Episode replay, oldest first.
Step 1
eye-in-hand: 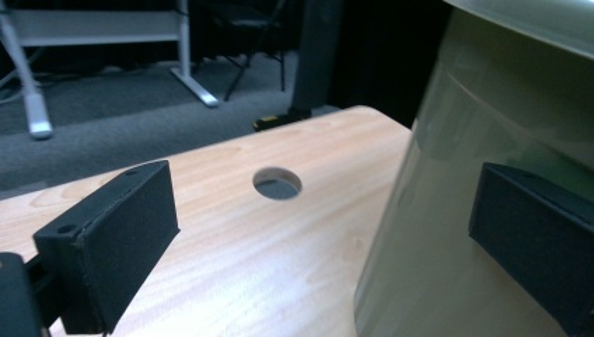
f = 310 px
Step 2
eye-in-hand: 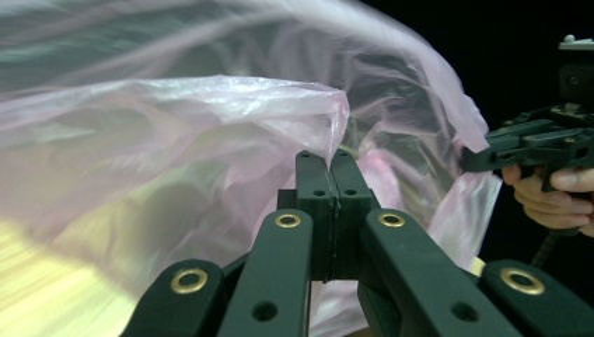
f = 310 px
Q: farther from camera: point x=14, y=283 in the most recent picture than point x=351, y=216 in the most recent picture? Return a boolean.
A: true
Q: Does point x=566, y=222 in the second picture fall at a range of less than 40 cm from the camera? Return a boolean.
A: true
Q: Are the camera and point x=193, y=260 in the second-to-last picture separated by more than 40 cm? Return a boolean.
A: false
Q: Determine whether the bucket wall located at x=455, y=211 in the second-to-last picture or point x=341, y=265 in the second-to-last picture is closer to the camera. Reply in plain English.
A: Closer: the bucket wall located at x=455, y=211 in the second-to-last picture
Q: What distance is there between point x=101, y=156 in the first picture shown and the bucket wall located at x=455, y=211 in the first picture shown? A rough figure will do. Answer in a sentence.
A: They're about 142 cm apart.
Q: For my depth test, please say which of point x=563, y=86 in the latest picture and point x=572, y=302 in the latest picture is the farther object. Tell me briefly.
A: Point x=563, y=86 in the latest picture.
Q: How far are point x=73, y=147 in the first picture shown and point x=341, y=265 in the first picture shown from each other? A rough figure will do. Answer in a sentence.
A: My estimate is 140 cm.
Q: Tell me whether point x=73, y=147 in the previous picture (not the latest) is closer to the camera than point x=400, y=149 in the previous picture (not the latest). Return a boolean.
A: false
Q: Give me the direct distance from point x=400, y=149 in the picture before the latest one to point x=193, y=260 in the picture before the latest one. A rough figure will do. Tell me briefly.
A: Straight line: 30 cm.
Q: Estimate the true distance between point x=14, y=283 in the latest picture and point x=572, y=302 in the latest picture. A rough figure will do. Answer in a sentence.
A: It's about 44 cm.
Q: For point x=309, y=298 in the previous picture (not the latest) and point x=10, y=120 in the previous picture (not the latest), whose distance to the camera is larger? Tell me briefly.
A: Probably point x=10, y=120 in the previous picture (not the latest).
